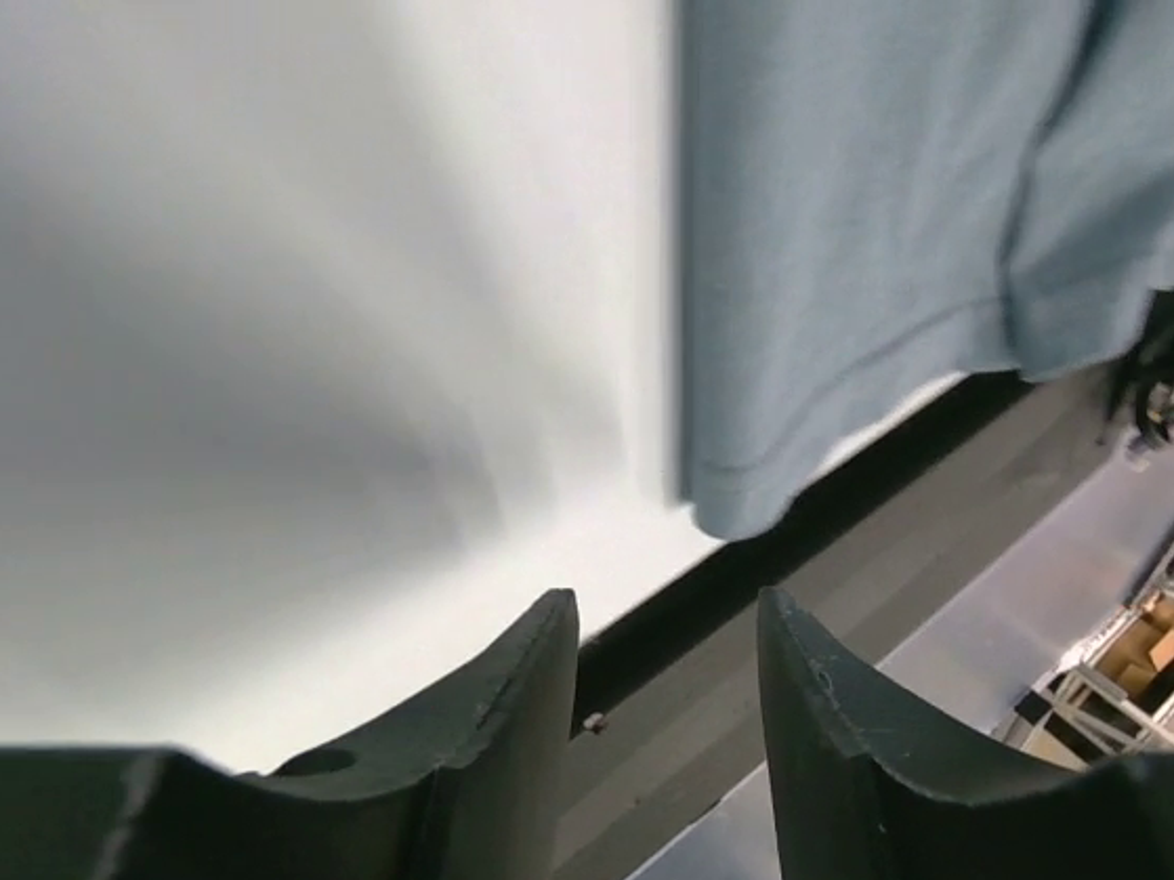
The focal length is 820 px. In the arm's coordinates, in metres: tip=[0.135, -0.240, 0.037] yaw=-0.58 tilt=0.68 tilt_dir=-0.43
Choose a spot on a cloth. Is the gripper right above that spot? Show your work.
Cloth: at (933, 190)
Going straight down, the gripper lands at: (557, 497)
Offset right in the image ≈ 0.106 m
Offset up in the image ≈ 0.036 m
Image right, in the arm's axes = (cos(yaw), sin(yaw)) = (cos(-0.58), sin(-0.58)) = (0.836, -0.548)
Image up, in the arm's axes = (-sin(yaw), cos(yaw)) = (0.548, 0.836)
Move = offset right · image right + offset up · image up = 0.106 · (0.836, -0.548) + 0.036 · (0.548, 0.836) = (0.108, -0.028) m
Goal = tip + move = (0.135, -0.240) + (0.108, -0.028) = (0.243, -0.268) m
Length of the move = √(0.108² + (-0.028)²) = 0.112 m
Lined up (within 0.02 m)? 0.112 ≥ 0.02, so no
